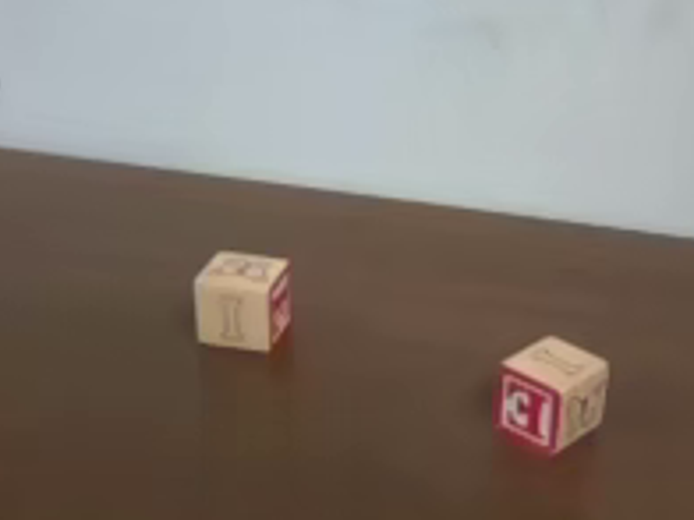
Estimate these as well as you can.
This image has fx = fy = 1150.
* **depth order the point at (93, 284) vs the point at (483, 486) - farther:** the point at (93, 284)
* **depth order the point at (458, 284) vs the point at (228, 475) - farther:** the point at (458, 284)
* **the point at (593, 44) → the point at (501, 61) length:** 4.9 cm
